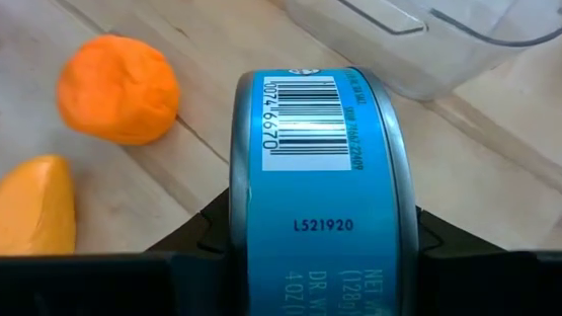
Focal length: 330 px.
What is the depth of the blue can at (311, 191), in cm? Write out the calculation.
Physical span ≈ 3.4 cm
Opposite edges: (230, 191), (412, 191)
Span in the image = 412 - 230 = 182 px
Depth = focal length × physical span / span in the image = 330 × 3.4 / 182 = 6.2 cm
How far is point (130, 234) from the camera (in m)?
0.232
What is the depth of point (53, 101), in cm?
26.2
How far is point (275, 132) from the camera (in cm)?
6.5
